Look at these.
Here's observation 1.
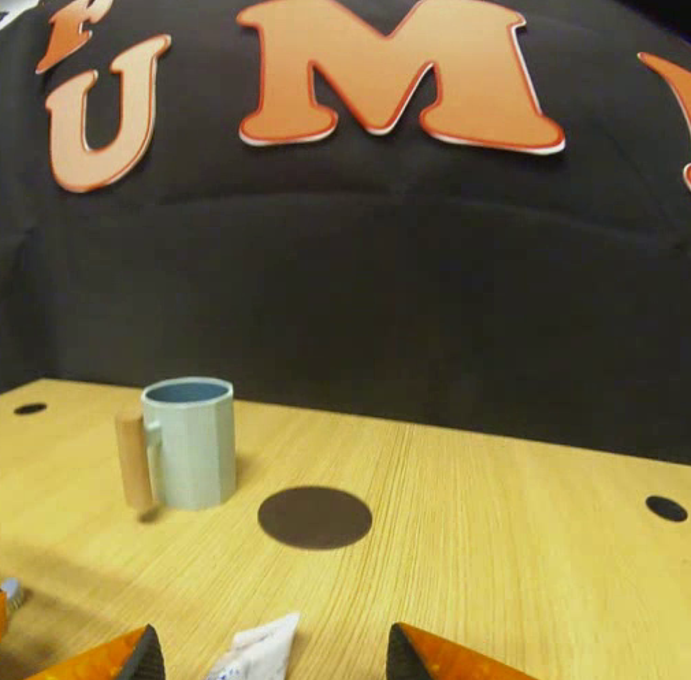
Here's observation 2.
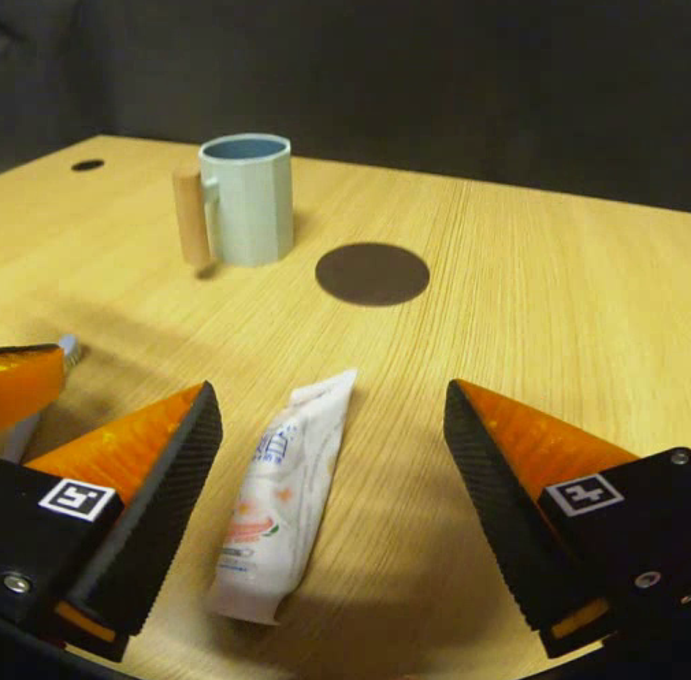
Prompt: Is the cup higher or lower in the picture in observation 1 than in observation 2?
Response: lower

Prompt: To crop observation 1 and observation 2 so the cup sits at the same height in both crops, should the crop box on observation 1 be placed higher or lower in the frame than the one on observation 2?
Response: lower

